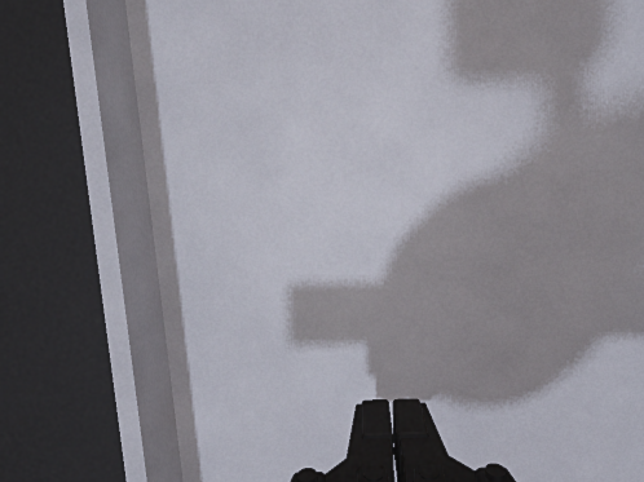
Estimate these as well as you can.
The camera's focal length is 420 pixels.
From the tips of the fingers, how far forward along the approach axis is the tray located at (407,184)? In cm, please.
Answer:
2.0 cm
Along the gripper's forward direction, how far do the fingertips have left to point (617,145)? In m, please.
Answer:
0.021 m
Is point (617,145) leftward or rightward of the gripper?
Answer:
right
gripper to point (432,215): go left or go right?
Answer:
right
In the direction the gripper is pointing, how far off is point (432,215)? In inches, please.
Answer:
0.8 in
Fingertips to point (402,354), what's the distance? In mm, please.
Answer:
26 mm
